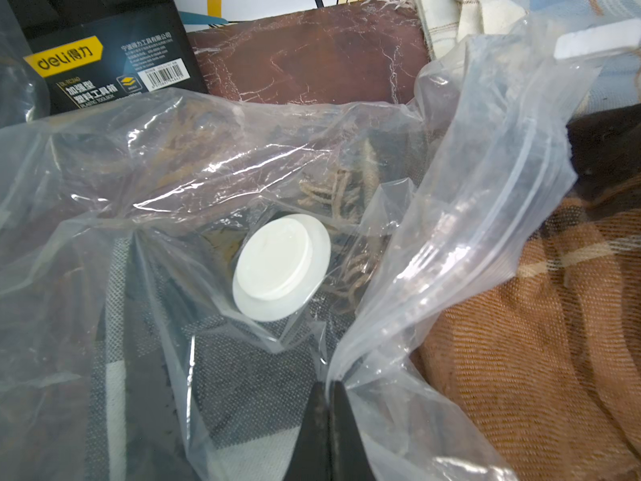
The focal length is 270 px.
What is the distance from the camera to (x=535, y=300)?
0.153m

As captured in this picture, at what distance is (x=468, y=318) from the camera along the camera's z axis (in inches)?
6.05

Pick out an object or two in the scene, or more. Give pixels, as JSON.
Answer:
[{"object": "vacuum bag", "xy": [67, 249]}, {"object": "round white valve", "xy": [279, 267]}]

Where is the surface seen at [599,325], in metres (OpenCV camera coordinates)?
(0.146, 0.042, 0.137)

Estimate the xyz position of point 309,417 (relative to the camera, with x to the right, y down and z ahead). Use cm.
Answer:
(-0.3, 4.7, 7.6)

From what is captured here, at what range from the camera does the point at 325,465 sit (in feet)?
0.208

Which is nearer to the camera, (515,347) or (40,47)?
(515,347)

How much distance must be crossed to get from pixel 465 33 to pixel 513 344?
33.8 cm

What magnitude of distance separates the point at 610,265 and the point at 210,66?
405 millimetres

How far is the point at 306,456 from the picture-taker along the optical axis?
64 millimetres

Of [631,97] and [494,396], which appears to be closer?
[494,396]

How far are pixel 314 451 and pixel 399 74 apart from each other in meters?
0.360

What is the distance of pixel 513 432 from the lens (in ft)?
0.433

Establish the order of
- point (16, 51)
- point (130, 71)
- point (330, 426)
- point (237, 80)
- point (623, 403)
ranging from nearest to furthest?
point (330, 426) → point (623, 403) → point (16, 51) → point (130, 71) → point (237, 80)

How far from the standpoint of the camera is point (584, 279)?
0.466 feet

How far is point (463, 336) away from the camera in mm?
150

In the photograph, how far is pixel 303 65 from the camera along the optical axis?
12.98 inches
